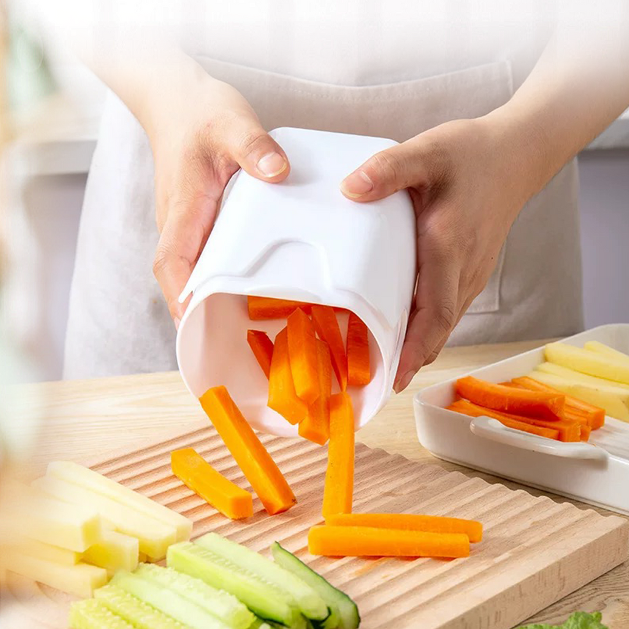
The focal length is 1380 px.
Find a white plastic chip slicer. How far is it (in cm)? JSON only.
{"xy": [300, 268], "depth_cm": 60.2}
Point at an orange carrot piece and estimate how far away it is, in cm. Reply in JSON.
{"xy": [385, 542], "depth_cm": 61.8}
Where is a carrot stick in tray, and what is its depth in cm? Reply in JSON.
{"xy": [508, 419], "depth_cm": 73.0}
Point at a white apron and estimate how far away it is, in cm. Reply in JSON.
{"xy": [332, 105], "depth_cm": 92.6}
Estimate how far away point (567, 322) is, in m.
1.045
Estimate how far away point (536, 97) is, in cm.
79.6
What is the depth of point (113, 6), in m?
0.994
